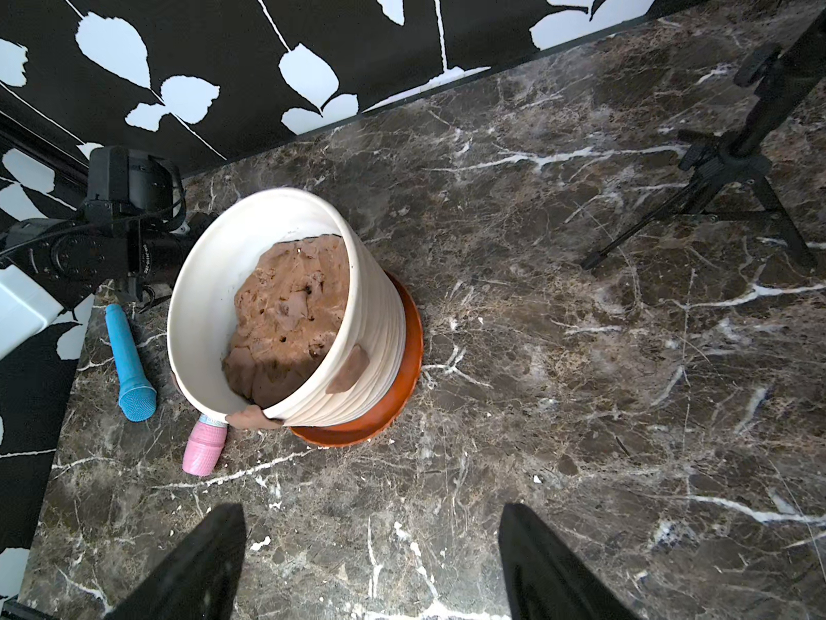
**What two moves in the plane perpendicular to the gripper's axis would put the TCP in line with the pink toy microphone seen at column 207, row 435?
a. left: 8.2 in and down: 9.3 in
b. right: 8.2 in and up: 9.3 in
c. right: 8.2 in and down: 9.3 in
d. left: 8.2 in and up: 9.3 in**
a

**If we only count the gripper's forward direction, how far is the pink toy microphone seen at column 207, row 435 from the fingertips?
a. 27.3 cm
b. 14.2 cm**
a

